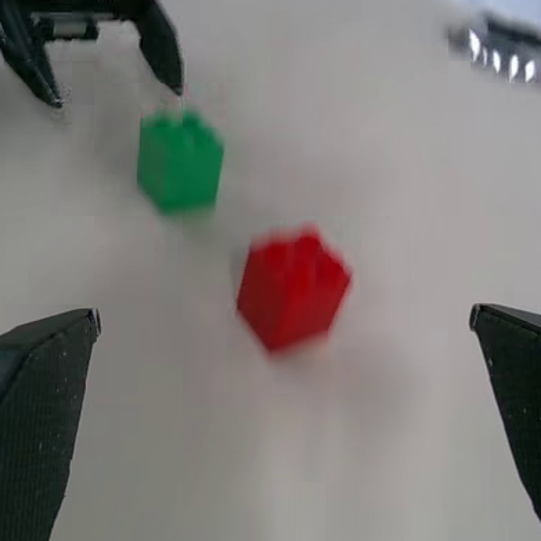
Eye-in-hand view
Please say whether the green cube at (180, 150) is too wide for gripper fingers that open to 0.1m. no
The red cube at (294, 285) won't move. To reach it, does the green cube at (180, 150) go up or down in the image? down
Which way across the photo must the green cube at (180, 150) be dragged so that it reaches the red cube at (294, 285)? Answer right or left. right
